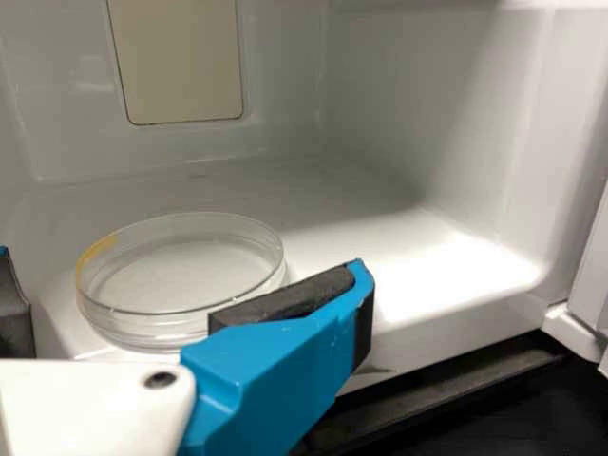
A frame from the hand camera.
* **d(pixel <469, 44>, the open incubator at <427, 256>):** 121 millimeters.
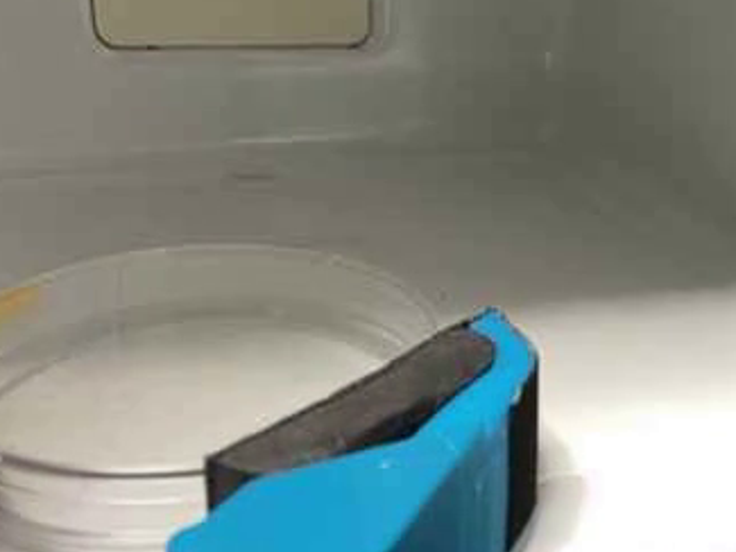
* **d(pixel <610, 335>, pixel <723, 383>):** 33 millimeters.
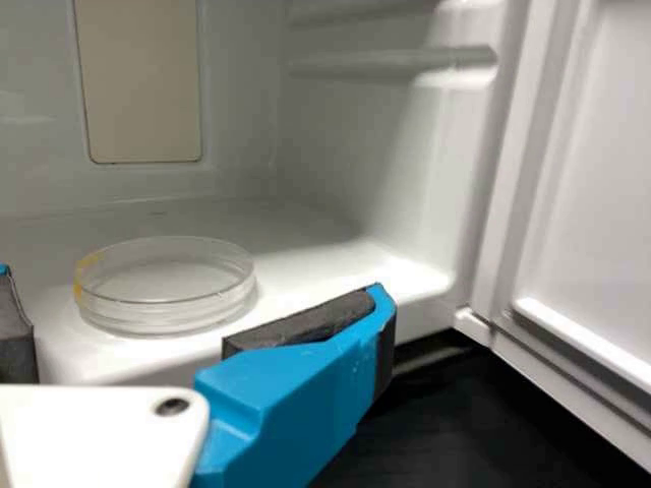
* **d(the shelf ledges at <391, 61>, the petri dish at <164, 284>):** 220 millimeters.
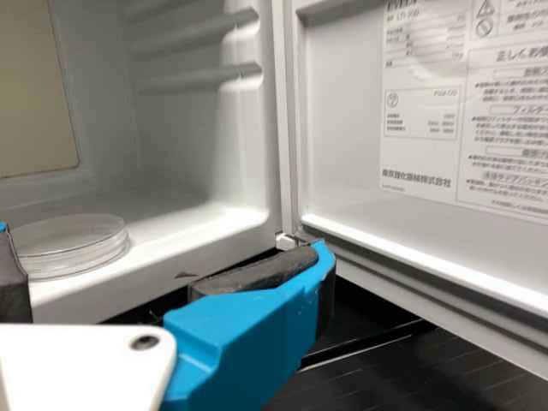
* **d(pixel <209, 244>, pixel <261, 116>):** 125 millimeters.
